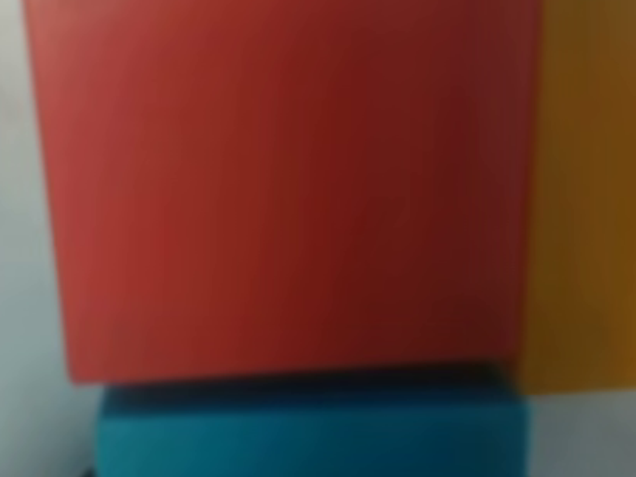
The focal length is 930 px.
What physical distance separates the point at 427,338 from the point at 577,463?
5.4 centimetres

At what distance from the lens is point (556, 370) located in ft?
0.398

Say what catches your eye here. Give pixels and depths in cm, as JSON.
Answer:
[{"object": "red cube", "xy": [285, 133], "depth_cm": 8.4}]

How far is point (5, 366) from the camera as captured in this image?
115mm

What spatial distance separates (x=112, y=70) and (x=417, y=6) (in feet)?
0.089

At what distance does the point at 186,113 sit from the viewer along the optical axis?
83 millimetres

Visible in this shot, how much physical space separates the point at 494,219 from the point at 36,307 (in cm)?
5.8

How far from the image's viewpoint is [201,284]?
0.087 meters

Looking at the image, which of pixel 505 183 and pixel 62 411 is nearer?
pixel 505 183

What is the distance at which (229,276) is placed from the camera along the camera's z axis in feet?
0.287

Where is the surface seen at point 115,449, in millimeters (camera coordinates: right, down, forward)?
(-20, 21, 89)

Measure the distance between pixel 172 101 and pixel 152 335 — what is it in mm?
22

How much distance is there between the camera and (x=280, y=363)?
89mm

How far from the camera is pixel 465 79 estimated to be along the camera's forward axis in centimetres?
8.5

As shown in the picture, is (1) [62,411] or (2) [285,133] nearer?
(2) [285,133]

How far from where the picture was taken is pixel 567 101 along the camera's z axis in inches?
4.24

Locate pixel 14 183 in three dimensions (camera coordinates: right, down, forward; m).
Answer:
(-0.036, -0.007, 0.108)
